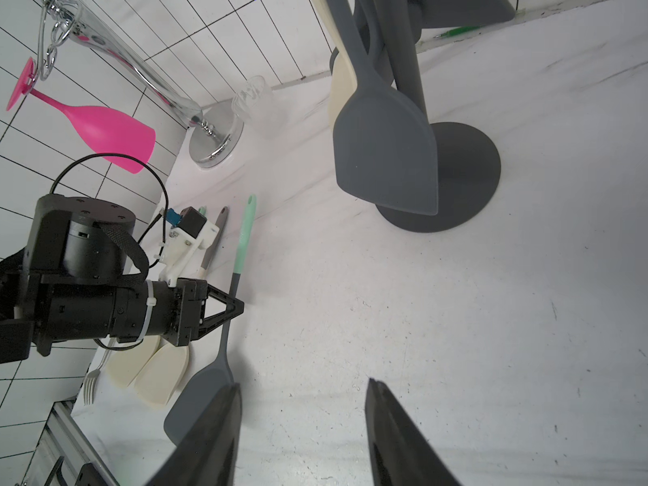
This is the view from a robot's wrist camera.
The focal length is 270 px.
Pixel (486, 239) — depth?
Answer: 0.296 metres
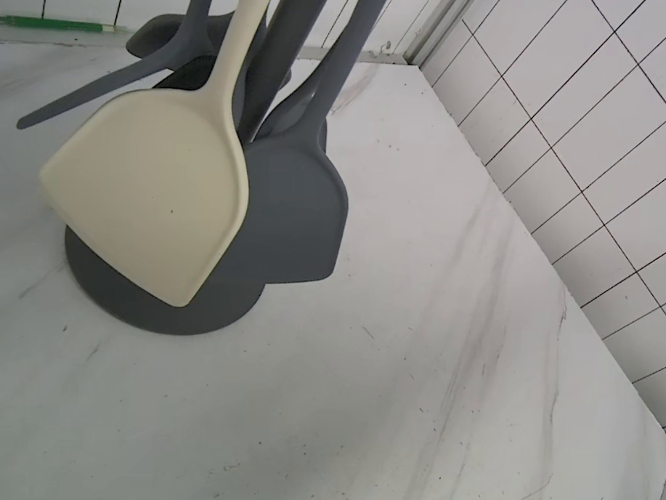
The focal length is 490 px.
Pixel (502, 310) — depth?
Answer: 0.588 metres
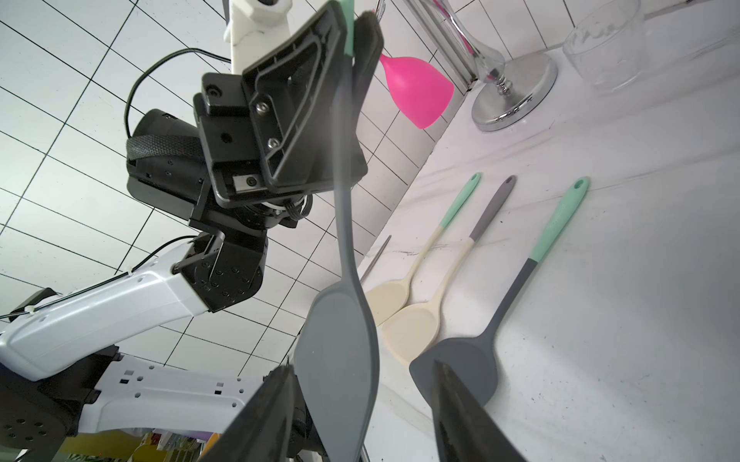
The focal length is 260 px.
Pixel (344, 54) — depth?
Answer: 0.109 metres
